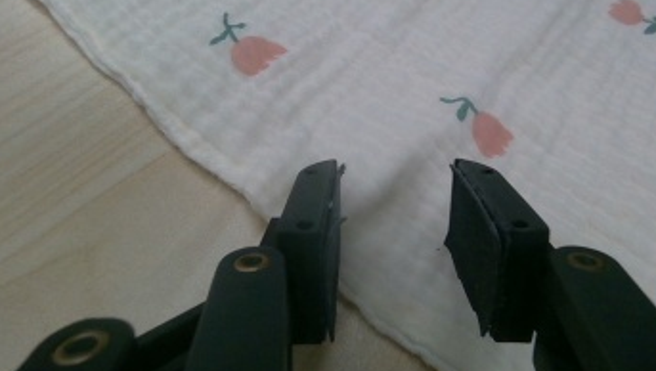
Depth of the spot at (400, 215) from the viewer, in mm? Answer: 121 mm, roughly.
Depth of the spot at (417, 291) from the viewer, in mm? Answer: 112 mm, roughly.
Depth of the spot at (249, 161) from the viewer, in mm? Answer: 125 mm, roughly.
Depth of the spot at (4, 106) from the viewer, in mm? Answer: 128 mm, roughly.
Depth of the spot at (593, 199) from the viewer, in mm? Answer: 127 mm, roughly.
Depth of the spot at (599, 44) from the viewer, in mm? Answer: 158 mm, roughly.
